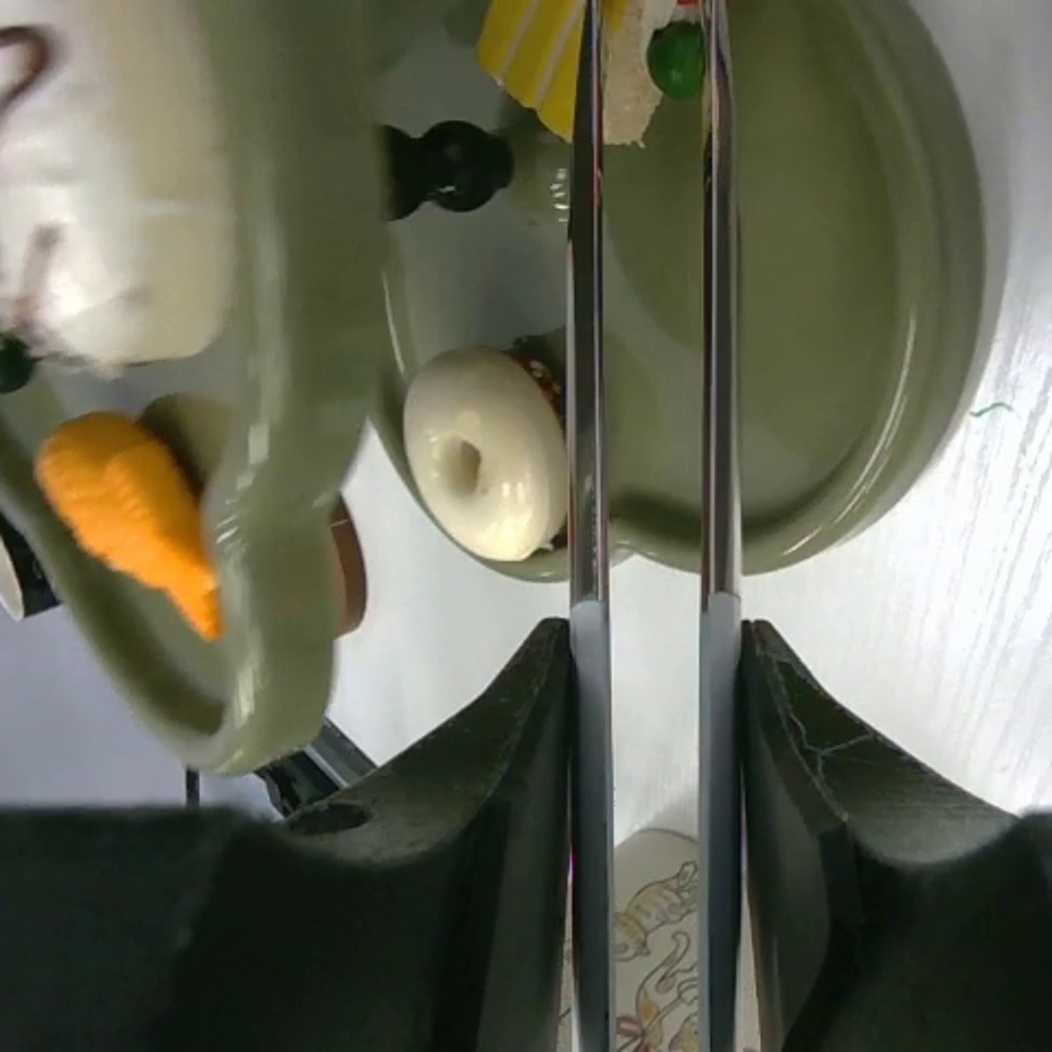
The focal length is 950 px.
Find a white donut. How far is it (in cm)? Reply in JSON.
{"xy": [483, 426], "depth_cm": 28.5}
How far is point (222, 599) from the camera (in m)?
0.15
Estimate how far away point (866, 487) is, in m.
0.22
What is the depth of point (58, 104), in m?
0.10
